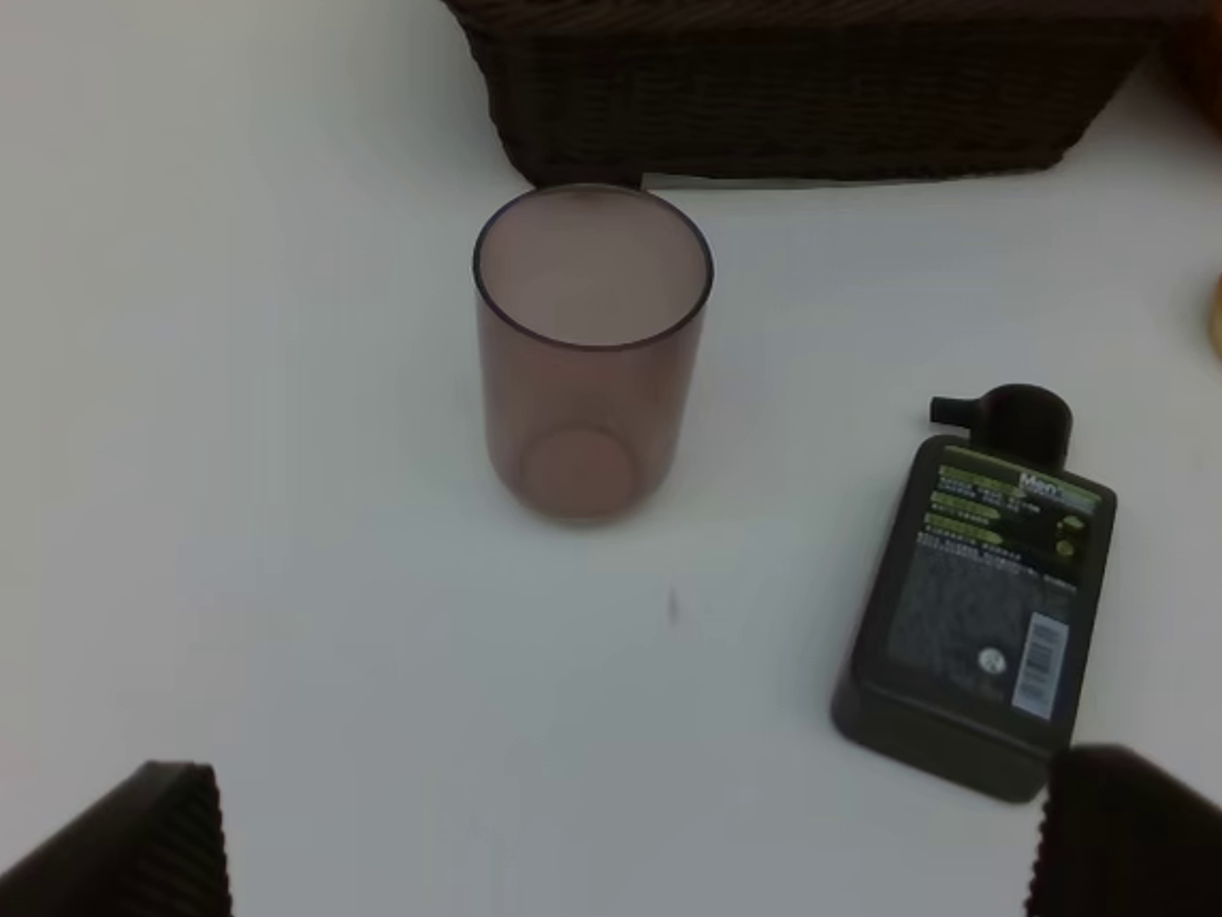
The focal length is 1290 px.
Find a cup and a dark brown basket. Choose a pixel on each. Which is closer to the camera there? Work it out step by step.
Cup: at (593, 274), depth ≈ 41.2 cm
Dark brown basket: at (625, 67), depth ≈ 46.6 cm
Compare the depths: 41.2 < 46.6
Answer: cup
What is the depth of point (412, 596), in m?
0.419
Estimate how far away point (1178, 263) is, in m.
0.522
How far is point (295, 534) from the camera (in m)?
0.430
